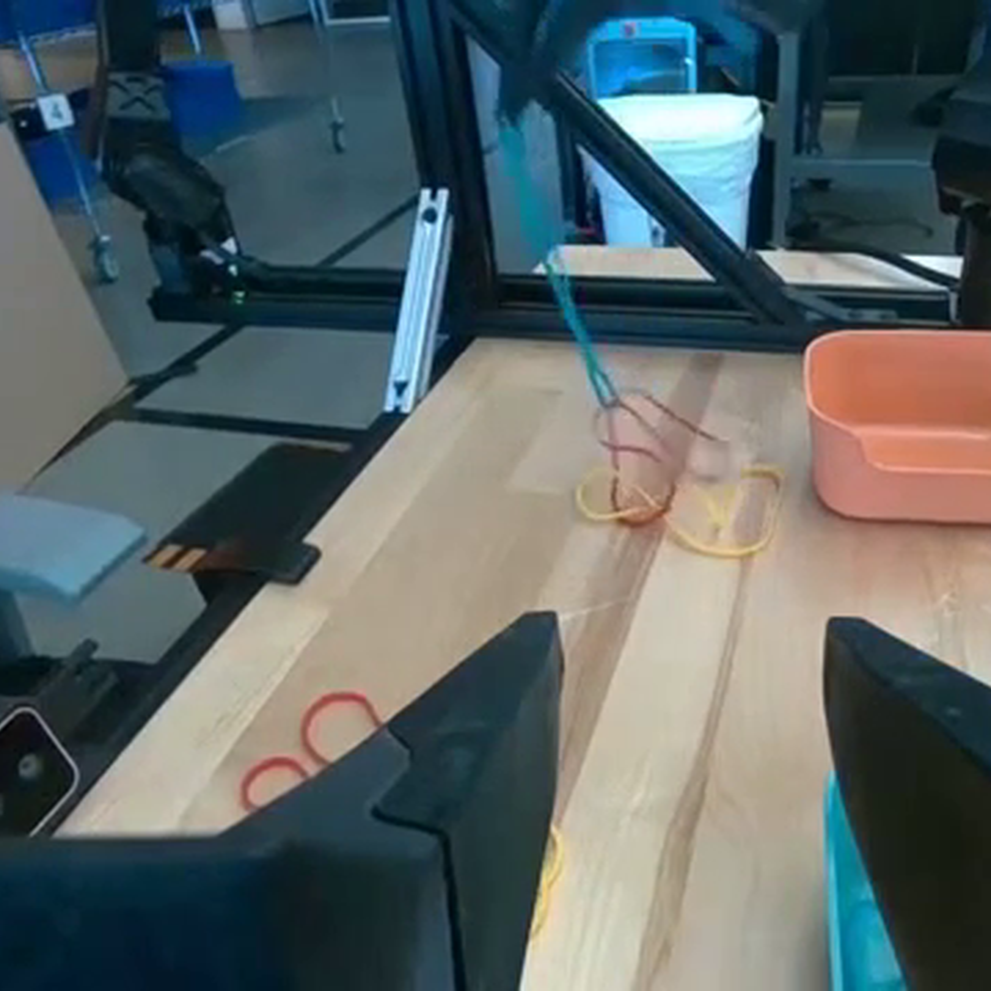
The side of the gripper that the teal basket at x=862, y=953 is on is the right.
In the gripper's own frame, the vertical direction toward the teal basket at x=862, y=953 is down.
